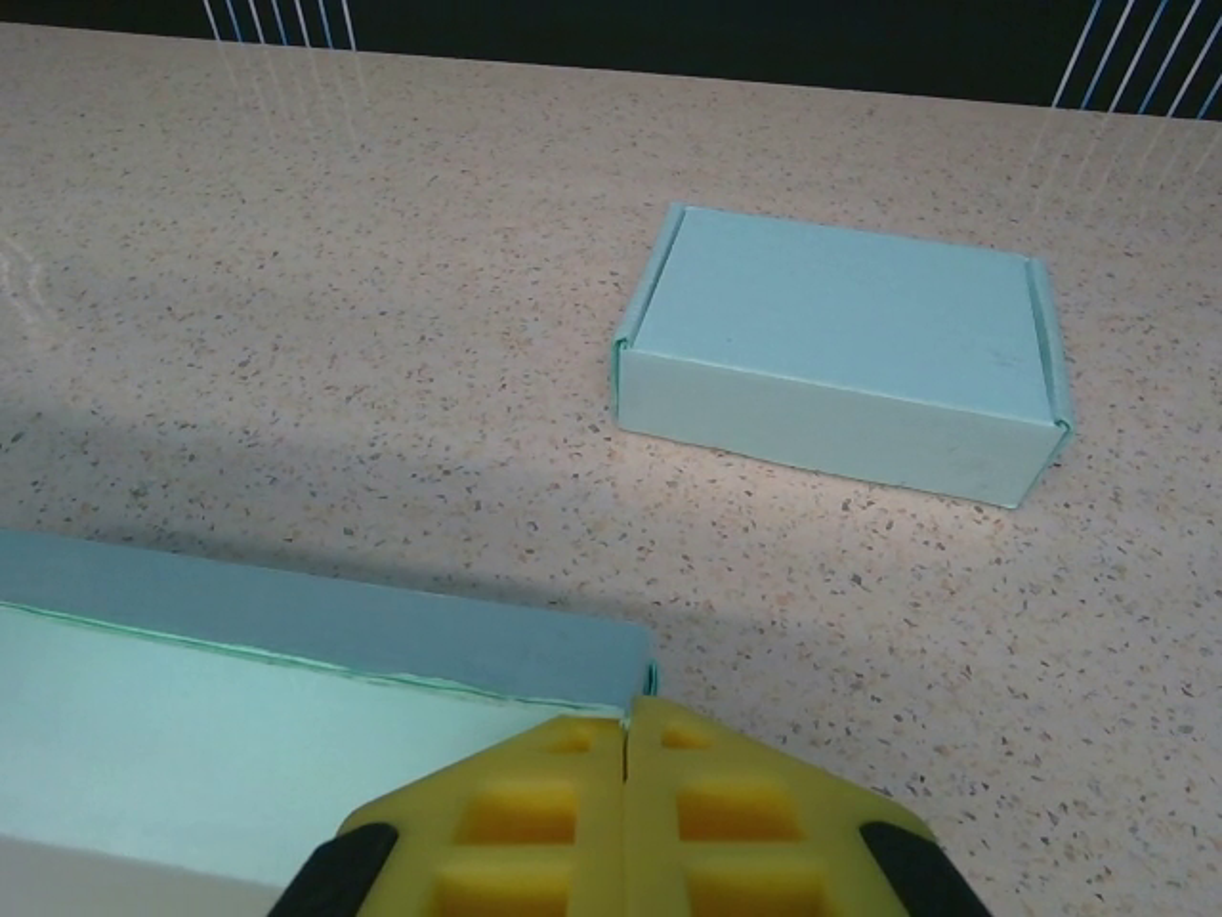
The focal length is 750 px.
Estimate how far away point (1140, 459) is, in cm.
28.5
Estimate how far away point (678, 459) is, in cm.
28.2
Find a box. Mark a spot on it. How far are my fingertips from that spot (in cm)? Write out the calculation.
Where the fingertips would meet: pixel (624, 744), depth ≈ 9.3 cm
Box: pixel (804, 344), depth ≈ 26.3 cm
Forward = object depth - fingertip depth = 26.3 - 9.3 = 17.0 cm
Right of the fingertips ≈ 6.6 cm
Down from the fingertips ≈ -7.7 cm
Straight-line distance = sqrt(forward^2 + right^2 + down^2) = sqrt(17.0^2 + 6.6^2 + (-7.7)^2) = 19.8 cm
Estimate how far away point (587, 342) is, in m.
0.33
